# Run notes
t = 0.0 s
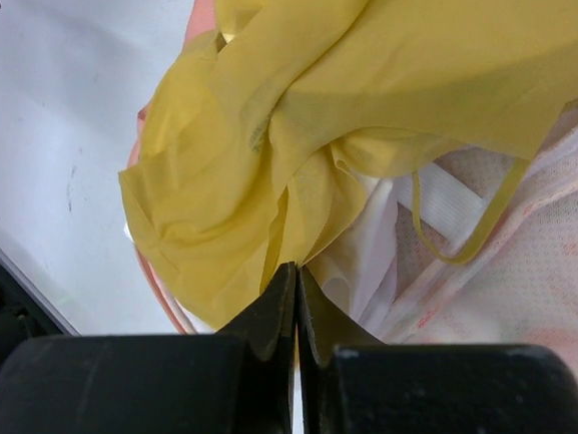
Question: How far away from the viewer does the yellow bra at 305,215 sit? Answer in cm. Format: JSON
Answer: {"answer_cm": 14.1}

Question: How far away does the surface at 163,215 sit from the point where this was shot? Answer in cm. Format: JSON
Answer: {"answer_cm": 20.5}

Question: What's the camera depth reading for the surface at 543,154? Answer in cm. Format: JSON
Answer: {"answer_cm": 15.0}

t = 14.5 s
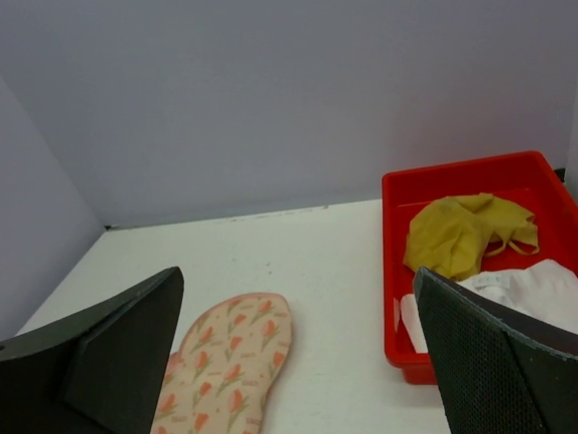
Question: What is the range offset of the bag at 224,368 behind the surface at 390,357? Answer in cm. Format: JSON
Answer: {"answer_cm": 10.6}

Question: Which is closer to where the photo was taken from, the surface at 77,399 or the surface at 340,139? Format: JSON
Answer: {"answer": "surface at 77,399"}

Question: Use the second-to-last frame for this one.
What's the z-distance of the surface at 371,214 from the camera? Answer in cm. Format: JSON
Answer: {"answer_cm": 15.7}

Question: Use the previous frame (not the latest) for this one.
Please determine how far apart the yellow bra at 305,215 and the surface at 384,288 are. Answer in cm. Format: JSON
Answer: {"answer_cm": 6.7}

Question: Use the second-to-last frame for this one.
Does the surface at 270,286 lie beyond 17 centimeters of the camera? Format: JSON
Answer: {"answer": false}

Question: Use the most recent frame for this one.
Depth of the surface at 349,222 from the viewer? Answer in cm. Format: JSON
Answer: {"answer_cm": 83.8}

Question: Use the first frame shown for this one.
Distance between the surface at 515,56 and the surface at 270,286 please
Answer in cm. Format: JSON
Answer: {"answer_cm": 10.4}

